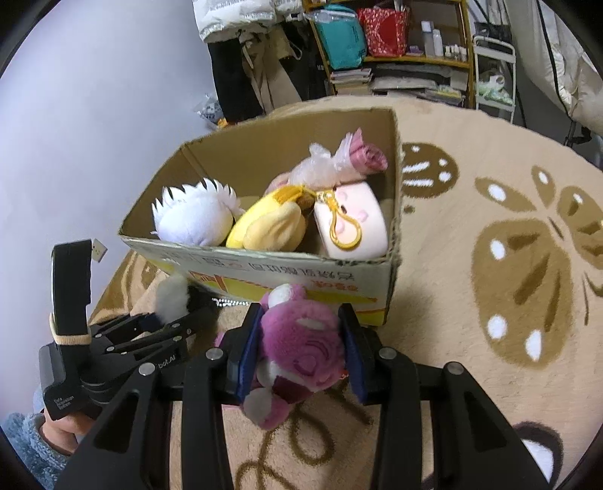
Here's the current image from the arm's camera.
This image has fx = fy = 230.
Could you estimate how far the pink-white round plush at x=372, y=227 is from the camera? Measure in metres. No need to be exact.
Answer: Roughly 0.17 metres from the viewpoint.
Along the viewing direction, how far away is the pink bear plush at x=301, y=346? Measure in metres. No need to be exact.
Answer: That's 0.09 metres.
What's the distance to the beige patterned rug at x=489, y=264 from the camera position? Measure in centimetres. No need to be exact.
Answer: 16 centimetres.
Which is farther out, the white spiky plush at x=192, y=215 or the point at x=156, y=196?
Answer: The point at x=156, y=196, I'd say.
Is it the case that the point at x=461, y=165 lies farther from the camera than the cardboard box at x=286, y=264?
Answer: yes
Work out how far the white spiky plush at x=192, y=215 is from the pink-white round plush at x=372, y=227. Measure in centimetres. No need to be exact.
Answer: They're about 13 centimetres apart.
